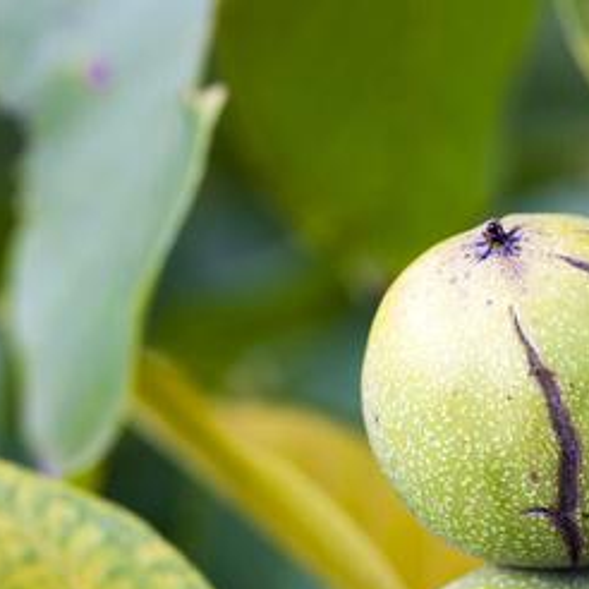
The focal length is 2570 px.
1. Between point [420, 568] and the yellowing leaf at [302, 492], what's the distance?
about 23 mm
2. between point [243, 13] and the yellowing leaf at [302, 492] which is further from camera
point [243, 13]
3. What distance is point [140, 113] from the camera at?
about 378 mm
